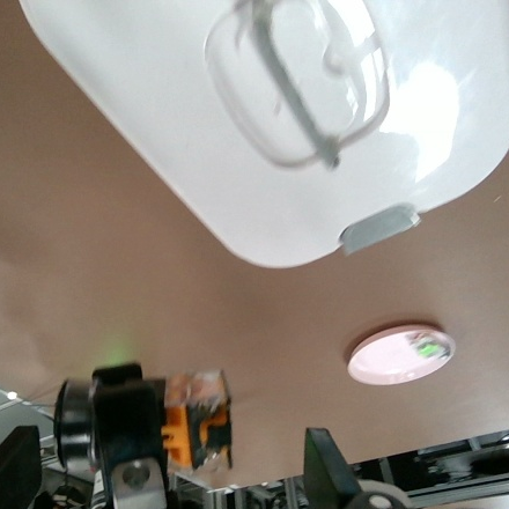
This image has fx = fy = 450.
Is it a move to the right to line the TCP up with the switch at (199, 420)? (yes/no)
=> Yes
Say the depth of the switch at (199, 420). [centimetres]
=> Around 14.5 cm
